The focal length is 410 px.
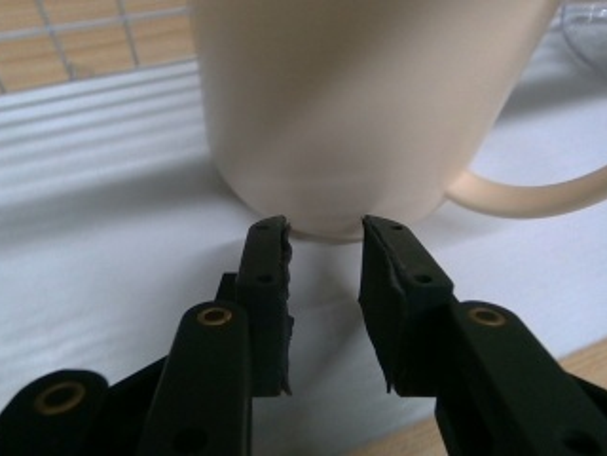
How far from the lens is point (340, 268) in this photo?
0.108 metres

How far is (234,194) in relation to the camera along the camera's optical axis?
0.132 m

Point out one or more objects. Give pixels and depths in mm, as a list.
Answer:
- cream mug [357, 105]: 85 mm
- white floor [54, 247]: 118 mm

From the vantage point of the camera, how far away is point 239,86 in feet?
0.295

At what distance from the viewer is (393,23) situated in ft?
0.231

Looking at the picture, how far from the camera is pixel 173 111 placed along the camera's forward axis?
151 mm

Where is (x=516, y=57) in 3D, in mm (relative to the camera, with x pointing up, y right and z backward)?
(34, 43, -85)

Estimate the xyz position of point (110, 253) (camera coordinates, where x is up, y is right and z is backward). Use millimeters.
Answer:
(-8, -57, -118)

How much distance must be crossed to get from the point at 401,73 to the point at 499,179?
0.083 meters

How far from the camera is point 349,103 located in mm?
84

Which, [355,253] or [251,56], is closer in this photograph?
[251,56]

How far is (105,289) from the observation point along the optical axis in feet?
0.368

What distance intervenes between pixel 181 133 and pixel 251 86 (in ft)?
0.216

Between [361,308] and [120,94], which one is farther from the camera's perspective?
[120,94]

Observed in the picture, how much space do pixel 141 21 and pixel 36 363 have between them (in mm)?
169

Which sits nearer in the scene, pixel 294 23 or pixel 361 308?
pixel 294 23

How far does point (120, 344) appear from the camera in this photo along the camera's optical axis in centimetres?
10.5
